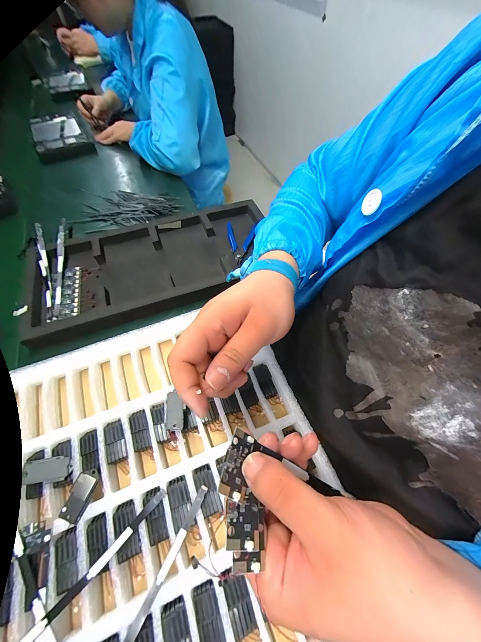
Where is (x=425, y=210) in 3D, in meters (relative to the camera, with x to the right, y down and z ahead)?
(0.138, -0.082, 0.177)

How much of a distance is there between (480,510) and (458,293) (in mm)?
135

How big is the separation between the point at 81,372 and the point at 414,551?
343mm

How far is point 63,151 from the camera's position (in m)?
0.68

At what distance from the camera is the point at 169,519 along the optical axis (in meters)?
0.22

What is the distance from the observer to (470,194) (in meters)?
0.15

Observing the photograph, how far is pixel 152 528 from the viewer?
0.716ft

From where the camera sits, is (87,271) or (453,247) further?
(87,271)

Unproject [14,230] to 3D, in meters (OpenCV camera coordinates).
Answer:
(-0.510, -0.204, 0.537)

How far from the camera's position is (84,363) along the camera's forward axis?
0.960ft

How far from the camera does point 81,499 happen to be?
0.712ft

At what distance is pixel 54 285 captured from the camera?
436mm

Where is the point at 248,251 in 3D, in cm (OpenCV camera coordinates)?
(1.6, -14.6, 49.9)

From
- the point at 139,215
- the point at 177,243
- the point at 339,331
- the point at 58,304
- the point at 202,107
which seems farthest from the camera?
the point at 202,107

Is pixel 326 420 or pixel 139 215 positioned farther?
pixel 139 215

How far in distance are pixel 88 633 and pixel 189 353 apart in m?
0.23

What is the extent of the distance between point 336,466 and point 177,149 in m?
0.74

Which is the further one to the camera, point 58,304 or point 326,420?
point 58,304

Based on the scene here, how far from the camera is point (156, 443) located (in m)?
0.25

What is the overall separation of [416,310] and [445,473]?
114 millimetres

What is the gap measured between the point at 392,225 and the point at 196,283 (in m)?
0.30

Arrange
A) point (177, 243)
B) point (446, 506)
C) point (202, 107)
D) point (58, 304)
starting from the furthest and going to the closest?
point (202, 107)
point (177, 243)
point (58, 304)
point (446, 506)

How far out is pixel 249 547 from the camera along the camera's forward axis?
126 millimetres
